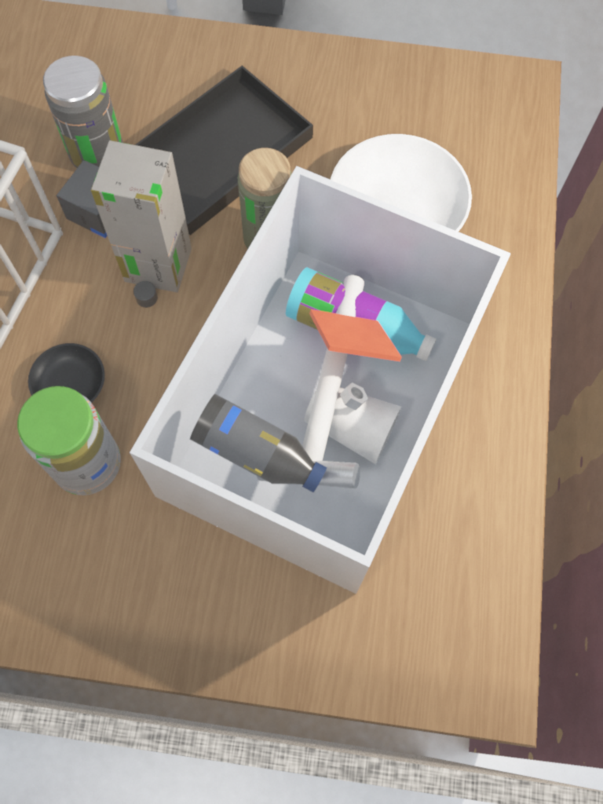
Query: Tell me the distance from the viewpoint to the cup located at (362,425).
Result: 96.1 centimeters.
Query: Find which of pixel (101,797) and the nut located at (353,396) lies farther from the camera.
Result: Pixel (101,797).
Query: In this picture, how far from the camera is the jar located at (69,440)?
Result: 86.5 centimeters.
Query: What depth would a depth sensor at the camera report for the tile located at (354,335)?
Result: 95.1 centimeters.
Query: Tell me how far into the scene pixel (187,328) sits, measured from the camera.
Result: 108.0 centimeters.
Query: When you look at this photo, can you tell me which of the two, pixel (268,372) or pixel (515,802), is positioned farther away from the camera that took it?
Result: Pixel (268,372).
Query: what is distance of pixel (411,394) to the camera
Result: 104.8 centimeters.
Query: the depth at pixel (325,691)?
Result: 92.4 centimeters.
